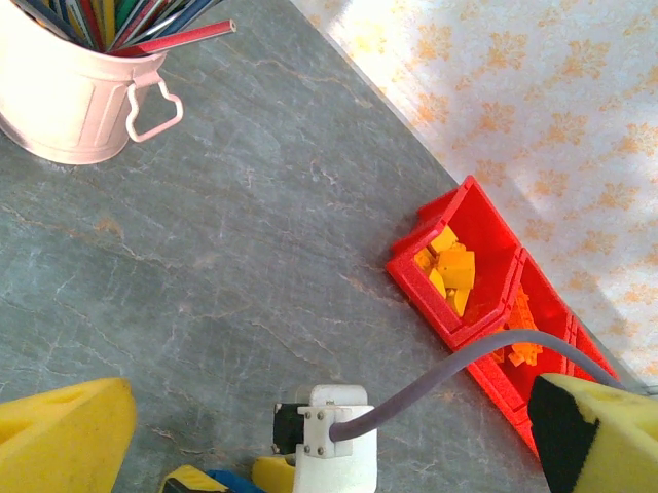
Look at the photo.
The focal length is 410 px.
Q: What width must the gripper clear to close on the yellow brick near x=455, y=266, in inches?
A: 1.7 inches.
